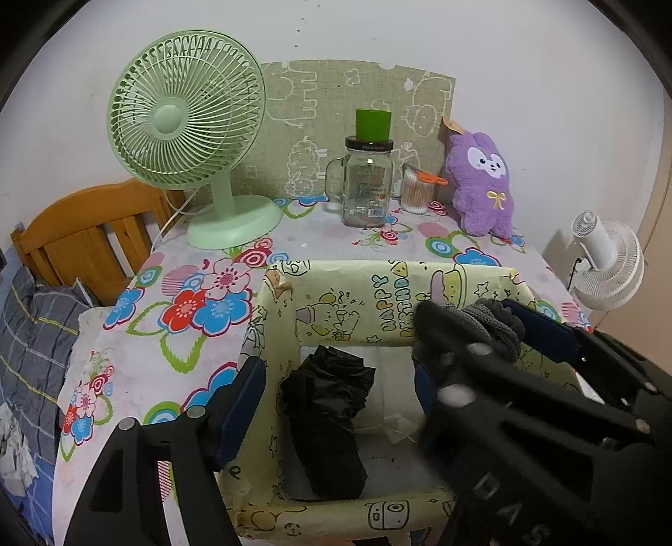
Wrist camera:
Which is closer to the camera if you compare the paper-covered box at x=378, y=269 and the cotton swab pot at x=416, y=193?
Closer: the paper-covered box
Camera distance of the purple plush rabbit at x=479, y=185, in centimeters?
Close to 37.4 cm.
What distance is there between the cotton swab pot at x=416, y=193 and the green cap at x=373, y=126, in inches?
It comes to 6.4 in.
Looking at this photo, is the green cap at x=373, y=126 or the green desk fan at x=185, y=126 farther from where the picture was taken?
The green cap is the more distant one.
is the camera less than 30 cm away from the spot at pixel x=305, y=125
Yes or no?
no
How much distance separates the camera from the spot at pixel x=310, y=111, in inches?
Somewhere near 15.2 in.
